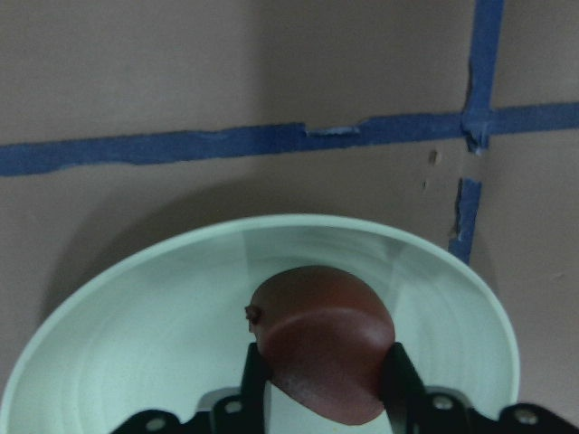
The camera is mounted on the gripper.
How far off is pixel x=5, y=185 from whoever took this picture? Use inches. 5.2 inches
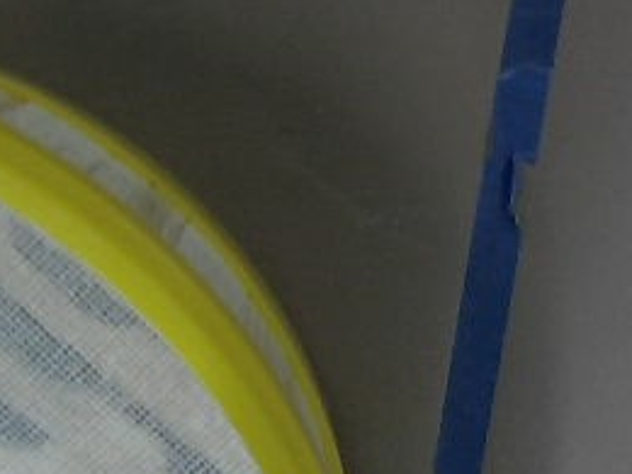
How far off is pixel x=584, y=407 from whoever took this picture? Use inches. 9.1 inches
